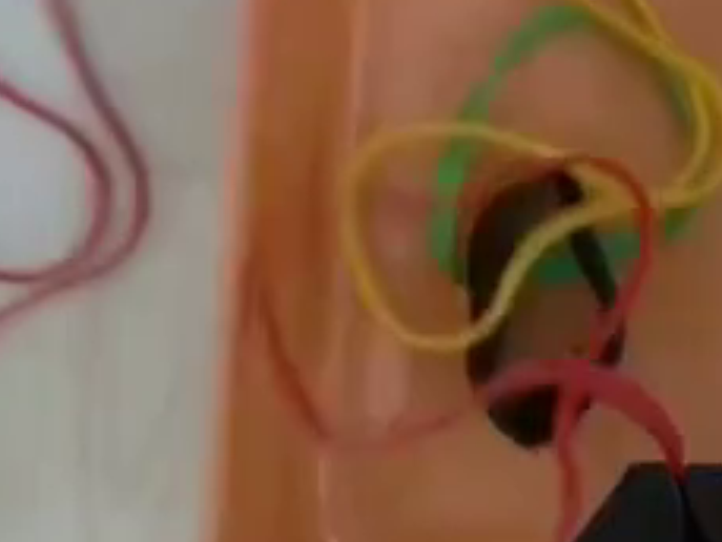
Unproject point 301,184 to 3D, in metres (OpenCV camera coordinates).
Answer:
(-0.011, -0.017, 0.212)

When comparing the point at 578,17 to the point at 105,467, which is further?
the point at 105,467

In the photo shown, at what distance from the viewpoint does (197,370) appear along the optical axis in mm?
223

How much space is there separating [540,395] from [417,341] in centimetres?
2.7

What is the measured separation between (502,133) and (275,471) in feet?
0.279

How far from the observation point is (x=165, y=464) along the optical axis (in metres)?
0.226

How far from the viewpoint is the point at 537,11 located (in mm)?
205

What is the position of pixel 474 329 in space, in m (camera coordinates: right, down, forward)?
(0.022, 0.011, 0.195)

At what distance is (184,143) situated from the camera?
21.9 centimetres

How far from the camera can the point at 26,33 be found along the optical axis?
220mm

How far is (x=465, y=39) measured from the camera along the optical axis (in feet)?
0.681

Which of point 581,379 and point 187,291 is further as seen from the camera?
point 187,291

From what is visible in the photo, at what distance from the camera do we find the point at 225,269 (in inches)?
8.69

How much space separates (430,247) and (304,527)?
0.066 m

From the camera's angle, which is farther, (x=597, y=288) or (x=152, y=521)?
(x=152, y=521)

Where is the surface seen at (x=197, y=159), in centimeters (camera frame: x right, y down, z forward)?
(-3.2, -2.2, 21.9)

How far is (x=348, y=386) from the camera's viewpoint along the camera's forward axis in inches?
8.62

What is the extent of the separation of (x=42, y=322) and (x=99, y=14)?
0.064m

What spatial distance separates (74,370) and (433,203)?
83 millimetres

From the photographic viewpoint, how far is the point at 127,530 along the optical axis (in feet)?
0.748

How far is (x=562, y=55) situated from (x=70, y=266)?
0.360 feet
